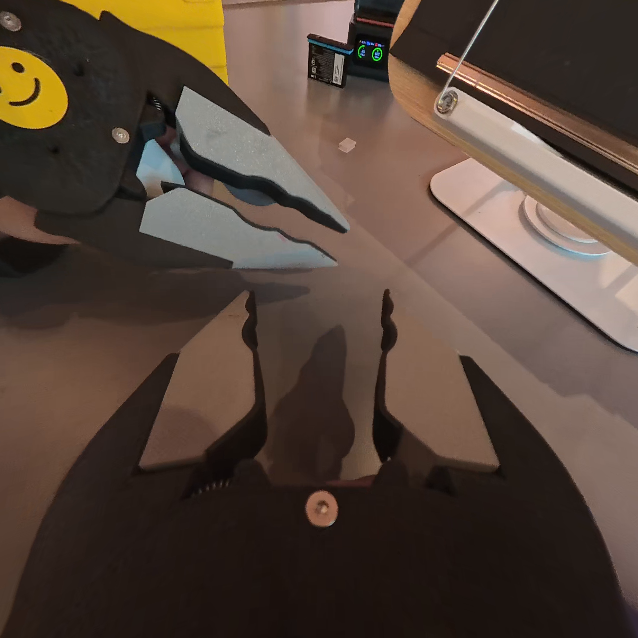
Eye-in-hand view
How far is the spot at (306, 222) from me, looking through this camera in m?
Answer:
0.236 metres
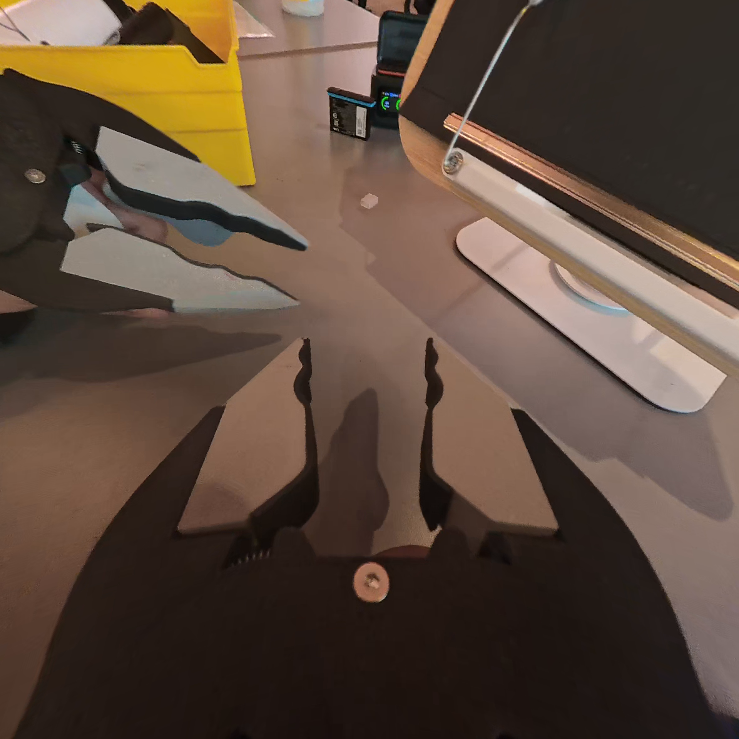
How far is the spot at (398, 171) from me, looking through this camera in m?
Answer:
0.347 metres
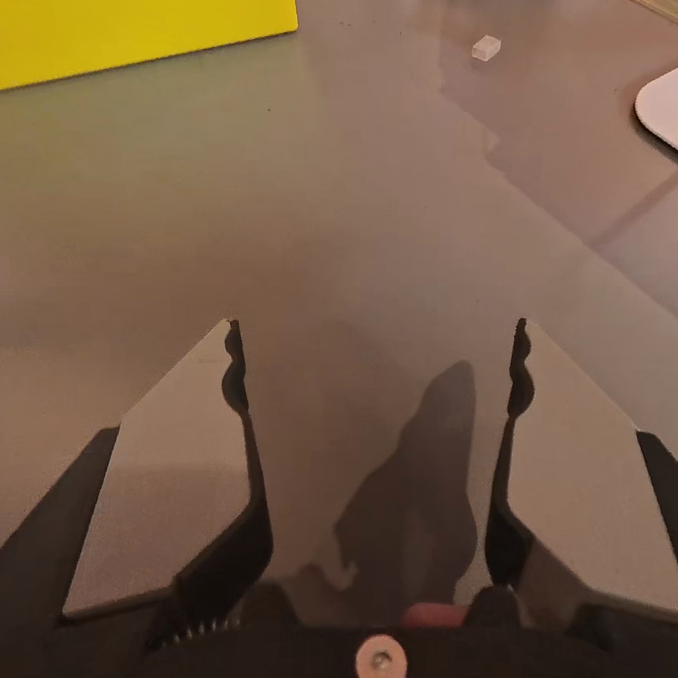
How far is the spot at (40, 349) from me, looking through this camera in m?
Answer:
0.208 metres
